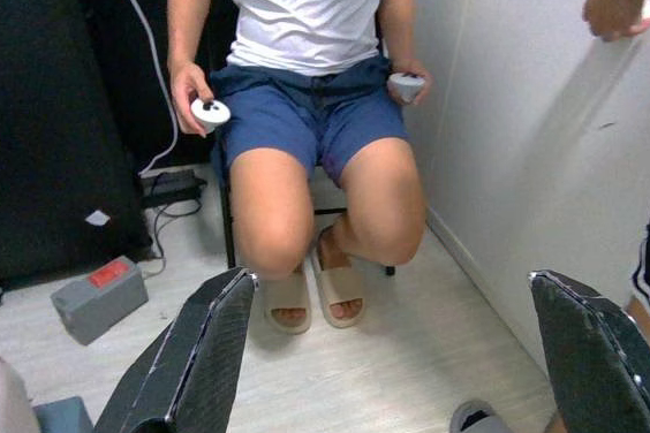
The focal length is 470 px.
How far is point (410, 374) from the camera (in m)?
1.041
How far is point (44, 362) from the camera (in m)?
0.978
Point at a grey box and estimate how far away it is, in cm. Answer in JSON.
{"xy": [98, 297], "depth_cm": 98.4}
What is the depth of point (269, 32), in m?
0.883
